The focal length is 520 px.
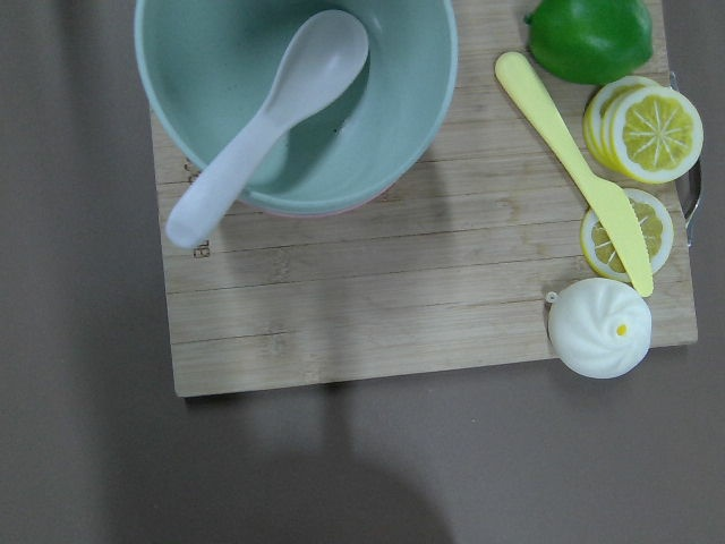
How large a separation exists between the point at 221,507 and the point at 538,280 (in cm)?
24.6

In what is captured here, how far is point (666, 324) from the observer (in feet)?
1.097

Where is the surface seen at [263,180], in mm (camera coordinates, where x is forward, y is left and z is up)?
(255, 49, 44)

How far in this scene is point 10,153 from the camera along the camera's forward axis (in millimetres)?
330

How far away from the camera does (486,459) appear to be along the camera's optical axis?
0.335 meters

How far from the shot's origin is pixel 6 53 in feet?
1.088

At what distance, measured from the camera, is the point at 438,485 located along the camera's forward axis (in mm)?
333

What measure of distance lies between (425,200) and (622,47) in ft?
0.459

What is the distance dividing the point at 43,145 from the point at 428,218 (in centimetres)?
24.8

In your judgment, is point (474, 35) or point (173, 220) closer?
point (173, 220)

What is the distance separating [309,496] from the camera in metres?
0.330

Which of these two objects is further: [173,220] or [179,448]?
[179,448]

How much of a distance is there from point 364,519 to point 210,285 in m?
0.177

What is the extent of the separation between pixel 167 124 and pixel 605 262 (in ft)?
0.873

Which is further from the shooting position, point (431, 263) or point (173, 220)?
point (431, 263)

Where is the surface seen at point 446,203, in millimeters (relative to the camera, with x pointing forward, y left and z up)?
(332, -53, 42)

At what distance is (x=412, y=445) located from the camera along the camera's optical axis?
1.094 feet

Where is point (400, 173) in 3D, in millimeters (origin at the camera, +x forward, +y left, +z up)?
(236, -16, 43)

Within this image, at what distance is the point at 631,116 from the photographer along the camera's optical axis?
32.0 centimetres

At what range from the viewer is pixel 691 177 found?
344mm

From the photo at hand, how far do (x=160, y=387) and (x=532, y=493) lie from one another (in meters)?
0.246
